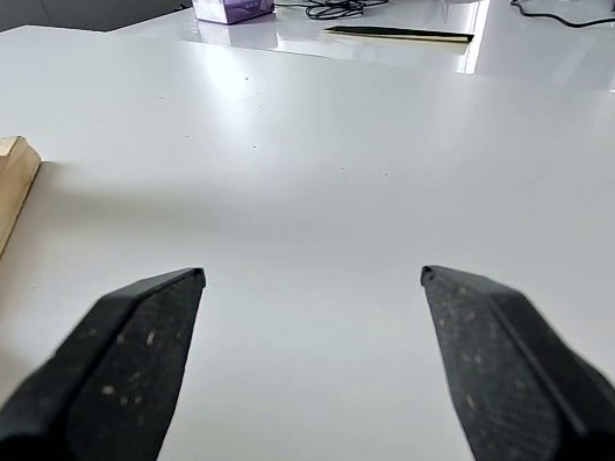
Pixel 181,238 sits 221 mm from the camera.
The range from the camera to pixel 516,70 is 391 mm.
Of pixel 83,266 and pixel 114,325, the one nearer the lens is pixel 114,325.
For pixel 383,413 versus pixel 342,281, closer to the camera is pixel 383,413.
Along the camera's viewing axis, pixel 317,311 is 171 mm out.
